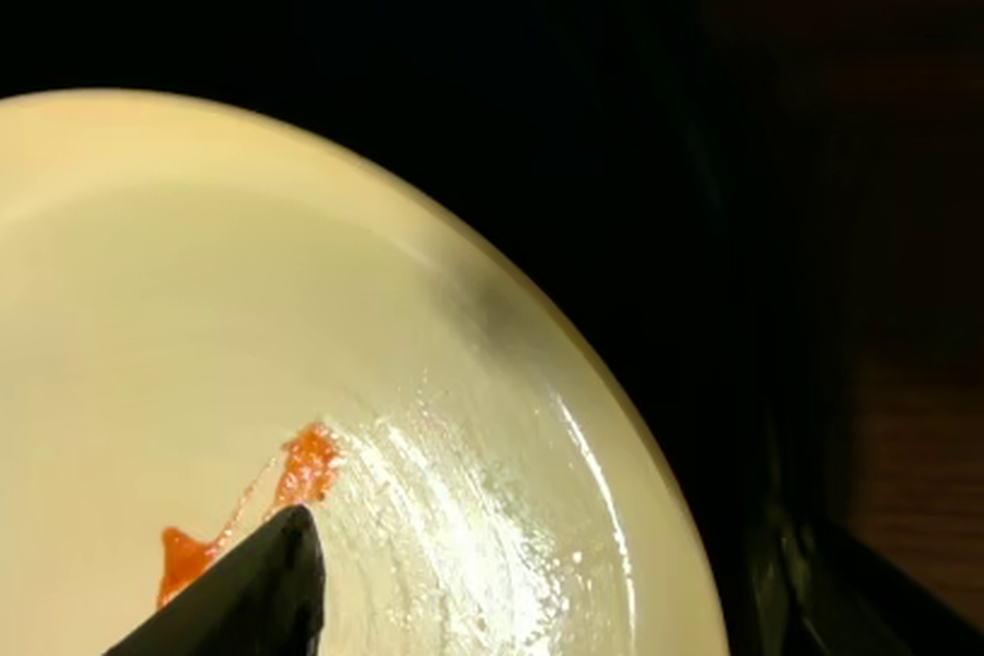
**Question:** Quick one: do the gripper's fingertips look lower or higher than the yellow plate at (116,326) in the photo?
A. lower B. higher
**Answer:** A

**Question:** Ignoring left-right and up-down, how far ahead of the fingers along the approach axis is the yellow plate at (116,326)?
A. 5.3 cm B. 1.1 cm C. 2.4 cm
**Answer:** A

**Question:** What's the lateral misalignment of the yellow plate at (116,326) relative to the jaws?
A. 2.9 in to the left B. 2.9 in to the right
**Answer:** A

